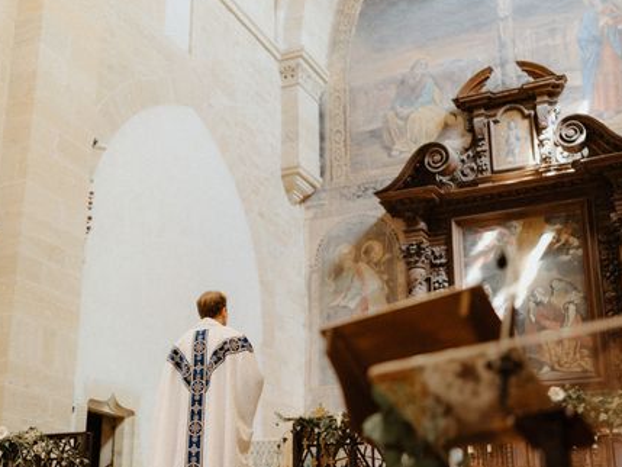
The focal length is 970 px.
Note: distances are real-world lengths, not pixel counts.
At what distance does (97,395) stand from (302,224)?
20.8ft

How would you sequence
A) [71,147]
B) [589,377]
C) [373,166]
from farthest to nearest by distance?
[373,166] > [589,377] > [71,147]

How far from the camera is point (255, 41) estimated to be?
1553 cm

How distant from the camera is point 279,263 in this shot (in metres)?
15.0

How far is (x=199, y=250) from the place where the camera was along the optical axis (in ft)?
42.5

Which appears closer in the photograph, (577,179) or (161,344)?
(161,344)

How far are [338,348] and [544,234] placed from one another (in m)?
11.8

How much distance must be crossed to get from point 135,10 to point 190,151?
197cm

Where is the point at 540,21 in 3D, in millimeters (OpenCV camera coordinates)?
(3543, -3291, 15357)

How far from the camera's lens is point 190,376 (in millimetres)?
6374

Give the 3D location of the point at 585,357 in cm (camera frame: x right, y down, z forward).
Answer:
(362, 164, 1310)

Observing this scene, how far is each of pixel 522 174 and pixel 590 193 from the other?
100cm

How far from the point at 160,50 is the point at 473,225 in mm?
5294

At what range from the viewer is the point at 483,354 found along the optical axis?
6.87 ft

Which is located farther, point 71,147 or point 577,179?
point 577,179

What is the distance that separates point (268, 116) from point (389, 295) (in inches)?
135

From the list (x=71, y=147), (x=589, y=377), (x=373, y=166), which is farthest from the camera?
(x=373, y=166)

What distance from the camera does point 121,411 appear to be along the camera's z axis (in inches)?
429

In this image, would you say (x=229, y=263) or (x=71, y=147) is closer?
(x=71, y=147)

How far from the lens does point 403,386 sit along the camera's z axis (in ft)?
7.21

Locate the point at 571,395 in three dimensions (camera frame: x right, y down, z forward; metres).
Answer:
(1.53, 0.95, 5.80)

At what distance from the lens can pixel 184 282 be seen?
12.5 m

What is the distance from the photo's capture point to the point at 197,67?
13.6 metres
